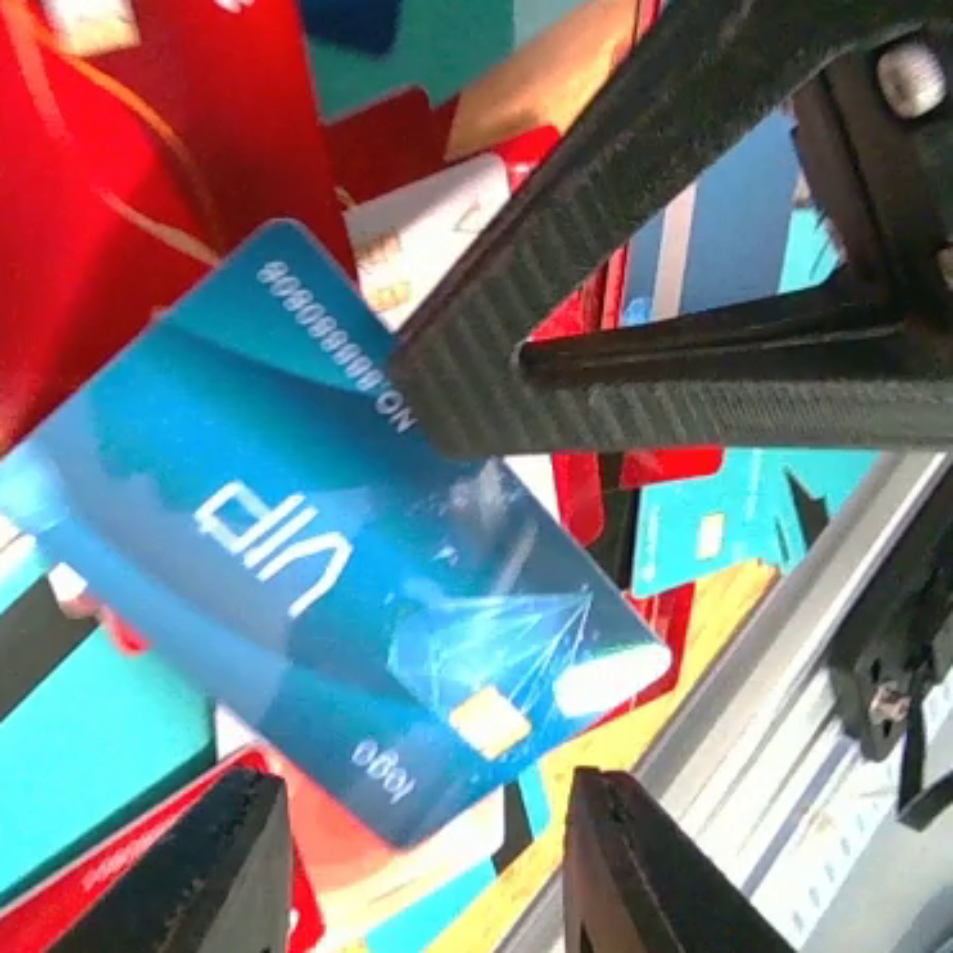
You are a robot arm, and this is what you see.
Would rotating the camera to the right push the red VIP card at (78,70) further from the centre of view?
a: yes
b: no
Answer: a
Pick false or true: the blue credit card at (368,592) is to the right of the red VIP card at (78,70).
a: false
b: true
Answer: b
